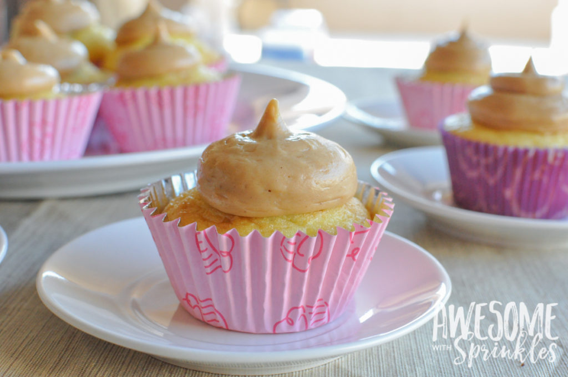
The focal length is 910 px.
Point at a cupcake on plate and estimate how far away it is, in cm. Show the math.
Location: (267, 229)
Endpoints: (157, 244), (392, 210)
Size in the image = sqrt((392 - 157)^2 + (244 - 210)^2) = 237 px
Actual size: about 6.9 cm
Distance from the camera = focal length * actual size / size in the image = 910 * 6.9 / 237 = 26.5 cm
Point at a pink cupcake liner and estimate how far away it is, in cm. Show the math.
Location: (263, 266)
Endpoints: (161, 256), (378, 287)
Size in the image = sqrt((378 - 161)^2 + (287 - 256)^2) = 219 px
Actual size: about 6.4 cm
Distance from the camera = focal length * actual size / size in the image = 910 * 6.4 / 219 = 26.6 cm
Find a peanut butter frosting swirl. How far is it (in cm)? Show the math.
Location: (275, 171)
Endpoints: (197, 171), (355, 171)
Size in the image = 355 - 197 = 158 px
Actual size: about 4.6 cm
Distance from the camera = focal length * actual size / size in the image = 910 * 4.6 / 158 = 26.5 cm
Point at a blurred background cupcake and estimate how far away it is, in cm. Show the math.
Location: (167, 97)
Endpoints: (101, 102), (237, 92)
Size in the image = sqrt((237 - 101)^2 + (102 - 92)^2) = 136 px
Actual size: about 6.5 cm
Distance from the camera = focal length * actual size / size in the image = 910 * 6.5 / 136 = 43.5 cm
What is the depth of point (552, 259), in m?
0.34
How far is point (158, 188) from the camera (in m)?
0.29
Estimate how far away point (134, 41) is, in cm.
49.9
